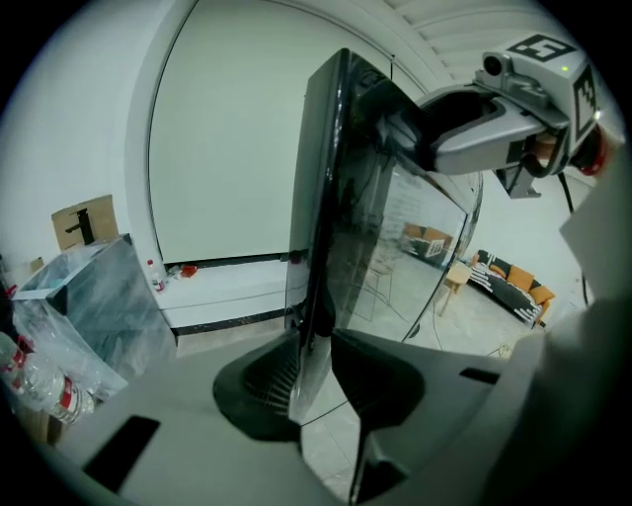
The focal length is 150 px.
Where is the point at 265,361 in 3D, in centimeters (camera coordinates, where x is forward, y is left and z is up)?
(6.1, 2.4, -5.1)

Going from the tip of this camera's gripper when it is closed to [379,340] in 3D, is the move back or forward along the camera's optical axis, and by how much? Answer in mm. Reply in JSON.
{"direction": "back", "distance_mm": 39}

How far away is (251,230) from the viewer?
996mm

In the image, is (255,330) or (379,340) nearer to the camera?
(379,340)

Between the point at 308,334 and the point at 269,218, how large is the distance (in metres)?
1.022

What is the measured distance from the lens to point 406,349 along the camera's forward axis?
0.056 meters

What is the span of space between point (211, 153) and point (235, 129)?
198 millimetres

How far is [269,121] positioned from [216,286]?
1119 mm

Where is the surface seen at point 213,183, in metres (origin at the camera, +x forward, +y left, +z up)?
(0.752, 0.617, 0.433)

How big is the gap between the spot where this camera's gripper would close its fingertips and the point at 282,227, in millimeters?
1050

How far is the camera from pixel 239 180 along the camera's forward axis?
81.6 centimetres

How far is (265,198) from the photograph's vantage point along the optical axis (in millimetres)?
940

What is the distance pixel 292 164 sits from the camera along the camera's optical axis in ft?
3.011

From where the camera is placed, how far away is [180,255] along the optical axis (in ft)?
2.670

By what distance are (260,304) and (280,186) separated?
870mm

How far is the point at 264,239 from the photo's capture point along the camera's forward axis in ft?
3.507

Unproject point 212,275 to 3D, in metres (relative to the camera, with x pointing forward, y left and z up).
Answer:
(0.960, 0.751, -0.150)

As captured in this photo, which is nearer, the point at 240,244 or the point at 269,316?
the point at 240,244

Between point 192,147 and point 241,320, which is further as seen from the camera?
point 241,320

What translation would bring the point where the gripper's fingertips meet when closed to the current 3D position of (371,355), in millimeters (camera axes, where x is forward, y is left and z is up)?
(-48, -19, 5)

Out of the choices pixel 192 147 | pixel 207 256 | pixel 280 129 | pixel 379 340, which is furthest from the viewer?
pixel 207 256

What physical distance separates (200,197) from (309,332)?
103.5 centimetres

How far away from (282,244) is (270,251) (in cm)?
11.4

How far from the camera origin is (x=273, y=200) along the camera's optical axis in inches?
38.26

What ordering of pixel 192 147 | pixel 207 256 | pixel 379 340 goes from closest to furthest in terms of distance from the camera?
pixel 379 340 → pixel 192 147 → pixel 207 256

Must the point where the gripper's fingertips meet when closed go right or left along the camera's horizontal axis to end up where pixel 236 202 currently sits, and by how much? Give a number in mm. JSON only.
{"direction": "left", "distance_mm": 517}

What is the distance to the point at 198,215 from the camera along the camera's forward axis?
787 mm
